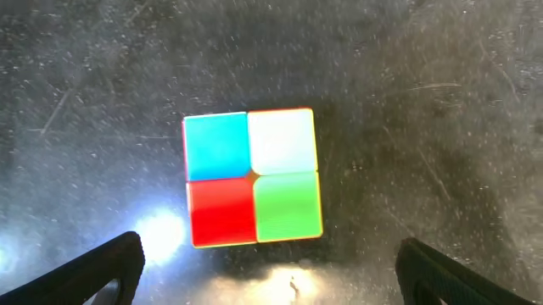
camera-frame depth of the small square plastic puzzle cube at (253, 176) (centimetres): 11
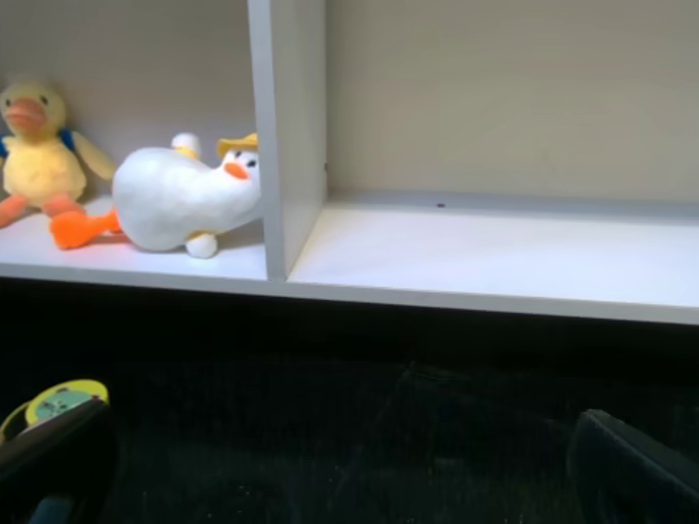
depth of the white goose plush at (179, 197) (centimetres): 33
